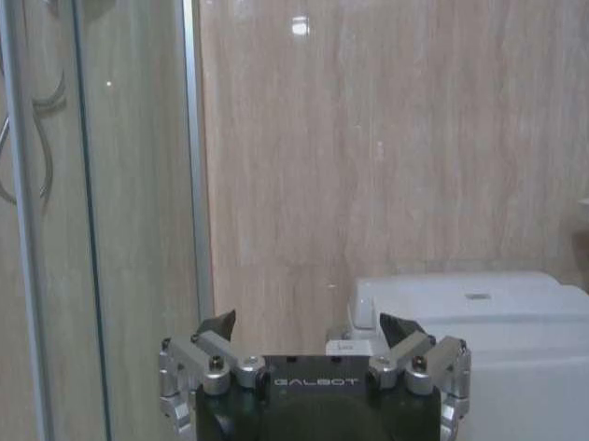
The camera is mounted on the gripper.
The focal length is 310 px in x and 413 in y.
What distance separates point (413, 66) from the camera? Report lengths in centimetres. 72 cm or so.
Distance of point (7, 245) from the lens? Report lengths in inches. It's roughly 31 in from the lens.
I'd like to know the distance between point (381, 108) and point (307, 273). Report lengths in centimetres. I'd say 35 cm.
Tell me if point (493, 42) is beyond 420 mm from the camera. yep
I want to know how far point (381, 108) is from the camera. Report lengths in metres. Estimated at 0.72 m.
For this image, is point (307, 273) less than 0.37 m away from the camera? nope
